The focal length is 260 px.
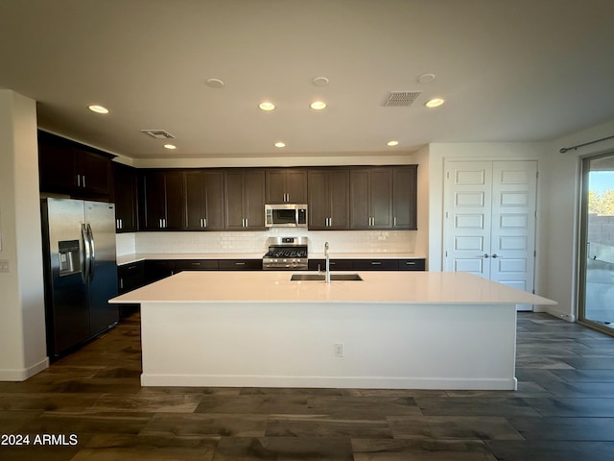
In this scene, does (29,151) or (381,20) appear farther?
(29,151)

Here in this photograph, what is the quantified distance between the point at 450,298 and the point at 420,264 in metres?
2.38

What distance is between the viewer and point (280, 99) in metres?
2.60

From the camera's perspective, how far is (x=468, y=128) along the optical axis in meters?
3.51

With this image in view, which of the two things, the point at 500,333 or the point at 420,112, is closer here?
the point at 500,333

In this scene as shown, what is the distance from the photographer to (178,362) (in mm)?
2426

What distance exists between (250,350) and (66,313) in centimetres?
227

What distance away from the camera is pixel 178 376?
242cm

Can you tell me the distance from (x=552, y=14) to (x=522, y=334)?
141 inches

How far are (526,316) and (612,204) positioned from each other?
1.92 metres

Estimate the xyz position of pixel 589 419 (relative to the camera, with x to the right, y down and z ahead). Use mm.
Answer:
(2158, 1440, 2014)

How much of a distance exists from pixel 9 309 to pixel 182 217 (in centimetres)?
262

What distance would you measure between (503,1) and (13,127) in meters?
3.98

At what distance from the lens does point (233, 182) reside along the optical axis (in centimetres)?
484

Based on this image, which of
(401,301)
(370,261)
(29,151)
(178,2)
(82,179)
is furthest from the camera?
(370,261)

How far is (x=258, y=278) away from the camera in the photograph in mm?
2869

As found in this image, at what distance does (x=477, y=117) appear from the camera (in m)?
3.12

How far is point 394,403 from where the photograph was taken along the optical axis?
217cm

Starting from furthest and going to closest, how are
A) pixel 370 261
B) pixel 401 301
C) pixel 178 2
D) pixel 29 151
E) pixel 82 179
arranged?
pixel 370 261, pixel 82 179, pixel 29 151, pixel 401 301, pixel 178 2

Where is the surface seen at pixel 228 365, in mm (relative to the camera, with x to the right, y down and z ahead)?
(-719, 1239, 2424)

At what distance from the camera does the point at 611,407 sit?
2.14 m

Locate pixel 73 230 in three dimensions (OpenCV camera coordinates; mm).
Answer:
(-2697, -6, 3043)
